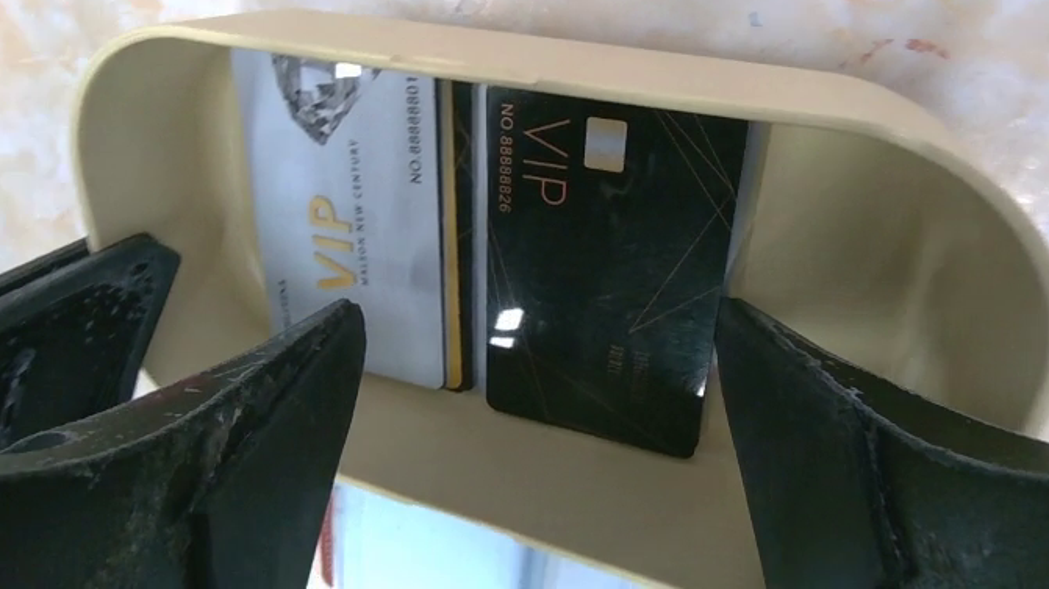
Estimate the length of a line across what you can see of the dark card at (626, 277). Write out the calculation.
Real span ≈ 5.1 cm
Opposite edges: (489, 258), (721, 290)
Span in pixels = √((721 − 489)² + (290 − 258)²) = 234 px
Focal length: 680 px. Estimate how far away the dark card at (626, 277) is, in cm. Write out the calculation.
Distance from the camera = focal length × real span / span in pixels = 680 × 5.1 / 234 = 14.8 cm
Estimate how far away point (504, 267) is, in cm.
15.4
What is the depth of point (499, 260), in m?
0.153
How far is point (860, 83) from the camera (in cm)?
13.4
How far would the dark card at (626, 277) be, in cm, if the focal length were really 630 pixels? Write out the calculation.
Distance from the camera = focal length × real span / span in pixels = 630 × 5.1 / 234 = 13.7 cm
